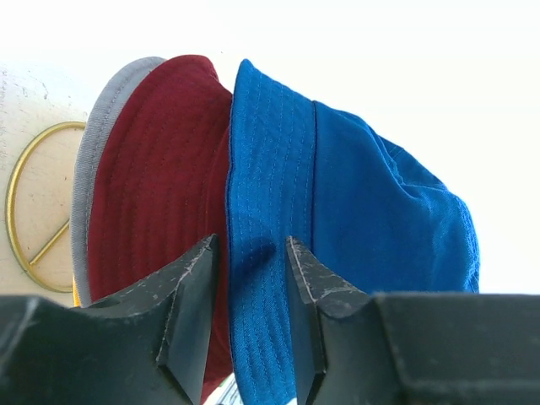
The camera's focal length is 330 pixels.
[request] How much more forward travel do the fingers need to be level with the dark red hat at (164, 164)? Measure in centimeters.
[reply] 4 centimeters
[request] Distance between end-effector fingertips and the blue hat at (315, 179)? Measure in centimeters.
[reply] 4 centimeters
[request] Would the gripper still be short of the grey brim at (124, 82) after advancing 5.4 centimeters in the direction it points?
[reply] yes
[request] how far left or right do the fingers have to go to be in line with the grey brim at (124, 82)
Measure in centimeters.
[reply] 7 centimeters left
[request] What lateral offset separates the dark red hat at (164, 164) from the gripper's fingertips? Measure in centimeters.
[reply] 4 centimeters left
